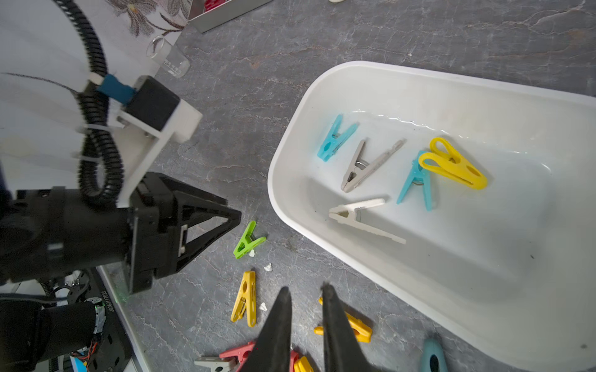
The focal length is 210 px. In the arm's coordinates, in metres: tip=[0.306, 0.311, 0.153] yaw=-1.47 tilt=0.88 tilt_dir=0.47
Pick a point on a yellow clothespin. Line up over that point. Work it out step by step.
Yellow clothespin: at (451, 164)
Going straight down, the gripper lands at: (357, 278)
Error right in the picture ≈ 0.094 m
Error up in the picture ≈ 0.092 m
Picture right, in the arm's axes = (cos(yaw), sin(yaw)) = (cos(-1.47), sin(-1.47)) = (0.101, -0.995)
Picture up, in the arm's axes = (-sin(yaw), cos(yaw)) = (0.995, 0.101)
Move = error right * picture right + error up * picture up = 0.094 * (0.101, -0.995) + 0.092 * (0.995, 0.101) = (0.101, -0.084) m
Goal = tip + move = (0.306, 0.311) + (0.101, -0.084) = (0.407, 0.227) m
Length of the move = sqrt(0.101^2 + (-0.084)^2) = 0.131 m
Lined up already (within 0.02 m)? 0.131 >= 0.02, so no
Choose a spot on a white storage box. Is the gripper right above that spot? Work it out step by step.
White storage box: at (386, 96)
Going straight down, the gripper lands at: (357, 278)
Error right in the picture ≈ 0.049 m
Error up in the picture ≈ 0.167 m
Picture right, in the arm's axes = (cos(yaw), sin(yaw)) = (cos(-1.47), sin(-1.47)) = (0.101, -0.995)
Picture up, in the arm's axes = (-sin(yaw), cos(yaw)) = (0.995, 0.101)
Move = error right * picture right + error up * picture up = 0.049 * (0.101, -0.995) + 0.167 * (0.995, 0.101) = (0.171, -0.032) m
Goal = tip + move = (0.306, 0.311) + (0.171, -0.032) = (0.477, 0.279) m
Length of the move = sqrt(0.171^2 + (-0.032)^2) = 0.174 m
Lined up (within 0.02 m)? 0.174 >= 0.02, so no
